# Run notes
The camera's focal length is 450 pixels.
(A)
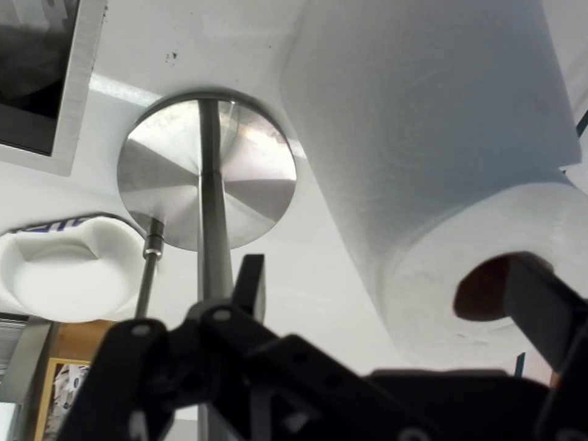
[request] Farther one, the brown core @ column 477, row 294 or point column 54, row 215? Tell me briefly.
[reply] Point column 54, row 215, by depth.
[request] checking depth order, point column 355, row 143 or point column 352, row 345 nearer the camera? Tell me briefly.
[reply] Closer: point column 355, row 143
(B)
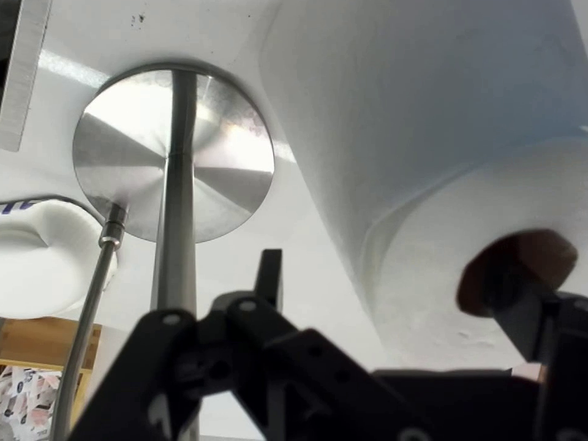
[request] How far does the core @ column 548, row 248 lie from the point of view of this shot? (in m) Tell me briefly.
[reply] 0.152 m.
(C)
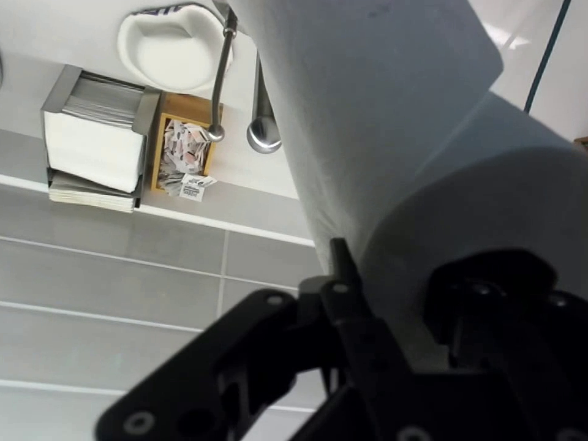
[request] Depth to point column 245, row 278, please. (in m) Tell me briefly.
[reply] Depth: 0.773 m.
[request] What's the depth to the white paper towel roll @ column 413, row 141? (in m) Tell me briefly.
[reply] 0.137 m or so.
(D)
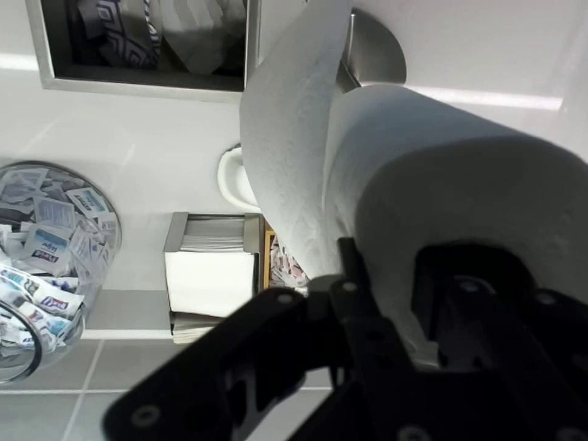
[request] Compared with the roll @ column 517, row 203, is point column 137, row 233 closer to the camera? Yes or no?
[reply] No.
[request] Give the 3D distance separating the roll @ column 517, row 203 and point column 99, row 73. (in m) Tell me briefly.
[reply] Around 0.635 m.
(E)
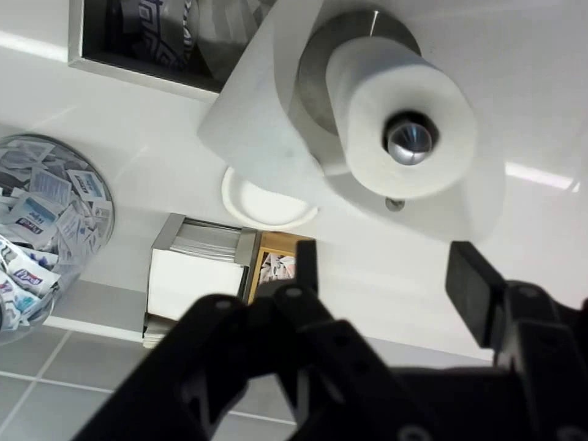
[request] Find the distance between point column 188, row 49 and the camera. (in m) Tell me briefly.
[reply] 0.737 m or so.
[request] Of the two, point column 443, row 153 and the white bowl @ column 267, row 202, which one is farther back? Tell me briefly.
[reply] The white bowl @ column 267, row 202 is the farther one.
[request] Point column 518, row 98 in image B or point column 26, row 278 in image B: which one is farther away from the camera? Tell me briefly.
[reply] Point column 26, row 278 in image B is deeper.
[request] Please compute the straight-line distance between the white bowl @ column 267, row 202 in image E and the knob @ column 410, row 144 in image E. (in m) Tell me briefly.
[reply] Best guess: 0.363 m.
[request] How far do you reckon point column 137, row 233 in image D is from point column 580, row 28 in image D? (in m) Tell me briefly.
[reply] Roughly 0.730 m in a straight line.
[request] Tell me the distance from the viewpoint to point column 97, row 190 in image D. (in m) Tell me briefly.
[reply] Close to 0.689 m.
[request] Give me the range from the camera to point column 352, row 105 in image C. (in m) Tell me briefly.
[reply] Close to 0.155 m.
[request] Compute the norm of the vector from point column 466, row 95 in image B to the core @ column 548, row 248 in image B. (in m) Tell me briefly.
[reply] Somewhere around 0.059 m.
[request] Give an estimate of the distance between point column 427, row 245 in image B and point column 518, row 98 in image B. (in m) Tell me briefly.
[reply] Roughly 0.054 m in a straight line.
